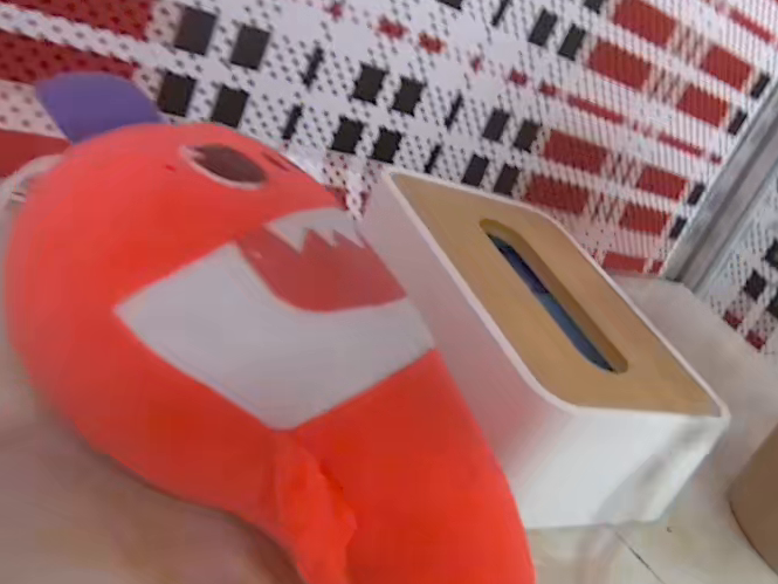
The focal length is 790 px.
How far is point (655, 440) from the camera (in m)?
0.335
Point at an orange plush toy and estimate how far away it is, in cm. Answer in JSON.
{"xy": [215, 328], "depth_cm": 19.8}
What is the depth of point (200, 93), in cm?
42.5
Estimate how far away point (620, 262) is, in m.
0.726
